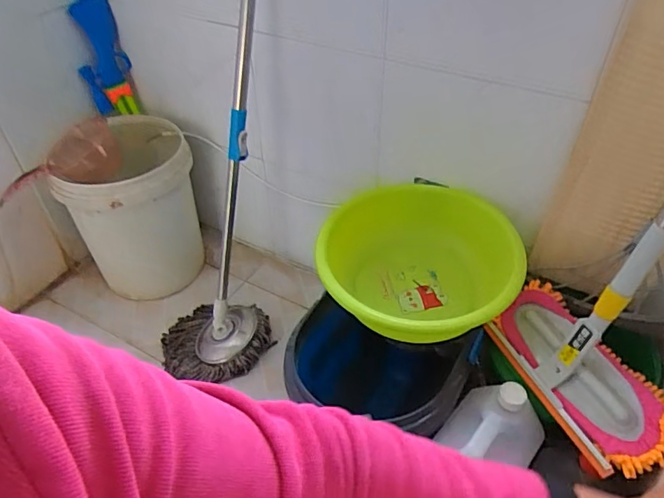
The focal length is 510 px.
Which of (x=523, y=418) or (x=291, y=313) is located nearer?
(x=523, y=418)

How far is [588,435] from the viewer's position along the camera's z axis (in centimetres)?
71.9

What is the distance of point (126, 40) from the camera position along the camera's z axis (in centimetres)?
125.0

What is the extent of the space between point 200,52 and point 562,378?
38.78 inches

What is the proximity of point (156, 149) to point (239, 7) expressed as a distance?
0.442 meters

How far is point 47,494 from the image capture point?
0.176m

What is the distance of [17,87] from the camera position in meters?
1.207

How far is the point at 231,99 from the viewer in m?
1.178

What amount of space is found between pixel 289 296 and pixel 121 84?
684mm

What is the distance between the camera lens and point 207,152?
4.354 ft

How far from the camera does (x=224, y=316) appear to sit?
116.6cm

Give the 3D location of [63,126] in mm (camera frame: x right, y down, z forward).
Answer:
(-631, -289, 1202)

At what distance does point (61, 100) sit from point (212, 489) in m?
1.261

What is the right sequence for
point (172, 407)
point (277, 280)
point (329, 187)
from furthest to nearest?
point (277, 280) > point (329, 187) > point (172, 407)

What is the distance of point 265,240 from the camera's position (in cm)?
142.8

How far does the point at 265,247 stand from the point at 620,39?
99.8cm

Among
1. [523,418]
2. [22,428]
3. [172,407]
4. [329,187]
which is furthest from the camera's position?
[329,187]

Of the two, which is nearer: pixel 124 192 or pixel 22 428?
pixel 22 428

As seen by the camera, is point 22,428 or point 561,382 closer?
point 22,428

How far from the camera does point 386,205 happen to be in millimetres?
937

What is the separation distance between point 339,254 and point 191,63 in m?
0.596

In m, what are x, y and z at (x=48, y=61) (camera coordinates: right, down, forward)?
(-0.681, -0.451, 1.226)

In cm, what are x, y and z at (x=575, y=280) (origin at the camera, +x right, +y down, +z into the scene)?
(40.8, 5.2, 85.6)
